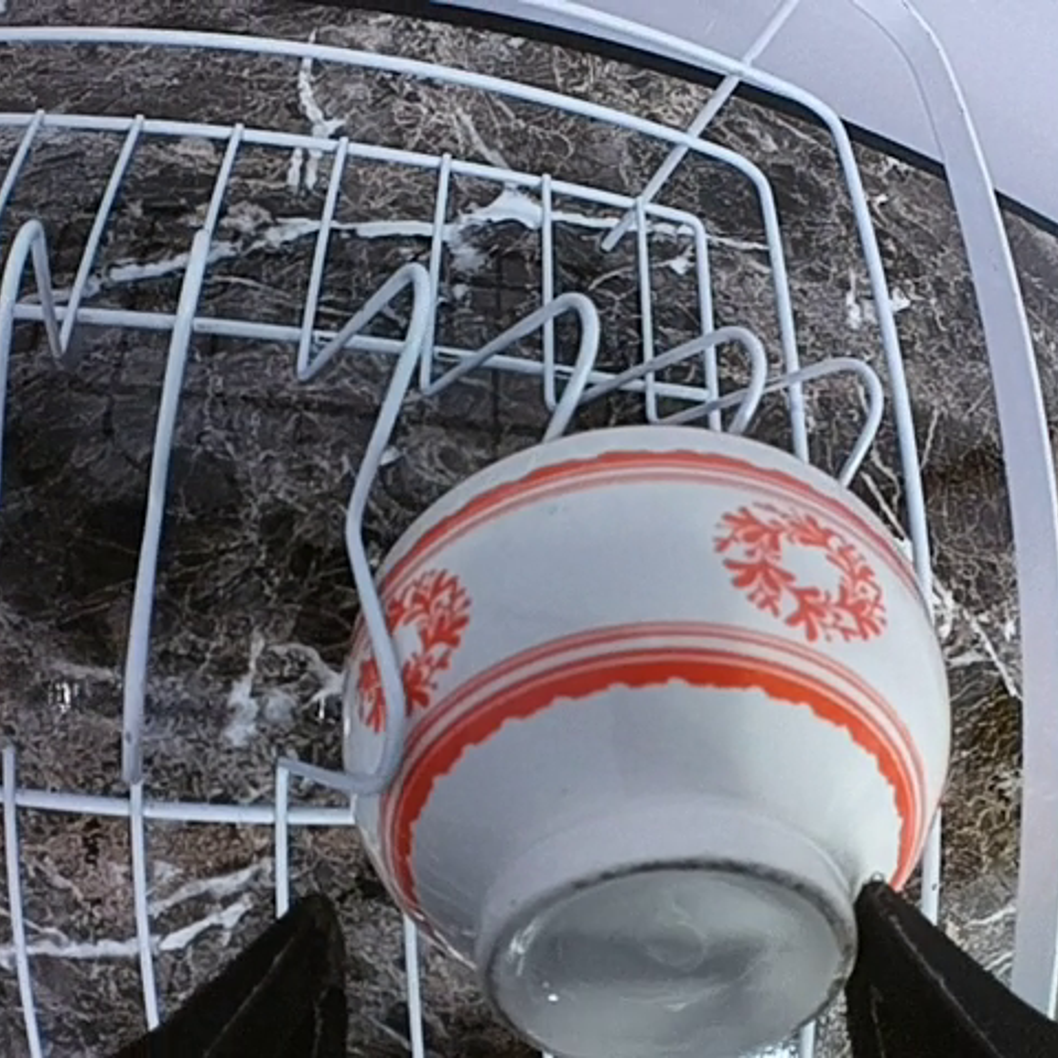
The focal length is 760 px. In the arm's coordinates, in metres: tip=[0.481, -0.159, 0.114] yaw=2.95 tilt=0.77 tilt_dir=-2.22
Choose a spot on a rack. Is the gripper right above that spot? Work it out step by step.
Rack: pixel (1045, 750)
Going straight down, the gripper lands at: (596, 932)
Gap right in the picture ≈ 0.079 m
Gap up in the picture ≈ 0.018 m
Picture right, in the arm's axes = (cos(yaw), sin(yaw)) = (cos(2.95), sin(2.95)) = (-0.982, 0.190)
Picture up, in the arm's axes = (-sin(yaw), cos(yaw)) = (-0.190, -0.982)
Move = gap right * picture right + gap up * picture up = 0.079 * (-0.982, 0.190) + 0.018 * (-0.190, -0.982) = (-0.081, -0.003) m
Goal = tip + move = (0.481, -0.159) + (-0.081, -0.003) = (0.400, -0.162) m
Length of the move = sqrt((-0.081)^2 + (-0.003)^2) = 0.081 m
Lined up (within 0.02 m)? 0.081 >= 0.02, so no
